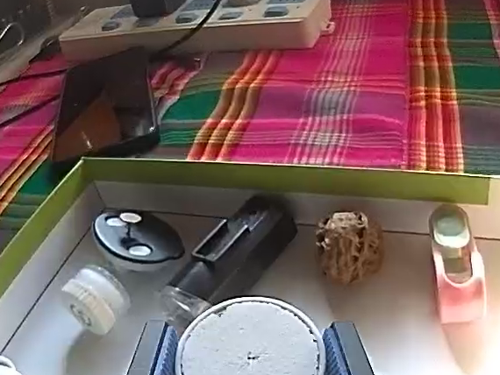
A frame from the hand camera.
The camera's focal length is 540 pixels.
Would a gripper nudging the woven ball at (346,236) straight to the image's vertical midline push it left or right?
left
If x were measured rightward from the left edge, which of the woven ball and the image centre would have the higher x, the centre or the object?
the object
